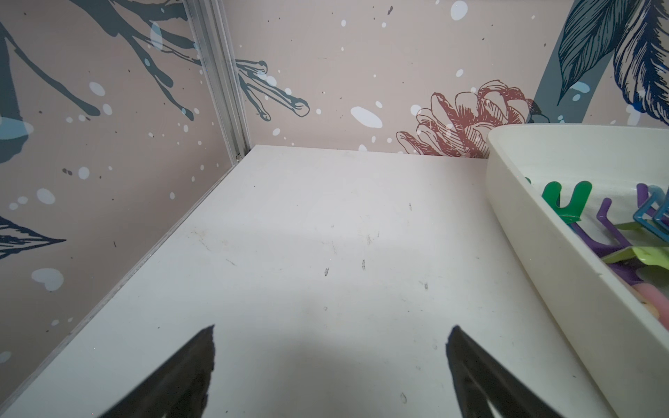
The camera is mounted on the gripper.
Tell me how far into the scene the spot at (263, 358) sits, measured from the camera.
18.5 cm
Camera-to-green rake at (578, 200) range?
26.2 cm
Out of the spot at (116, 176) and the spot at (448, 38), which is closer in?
The spot at (116, 176)
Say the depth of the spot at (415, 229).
28.6 cm
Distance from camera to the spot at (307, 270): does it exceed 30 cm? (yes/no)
No
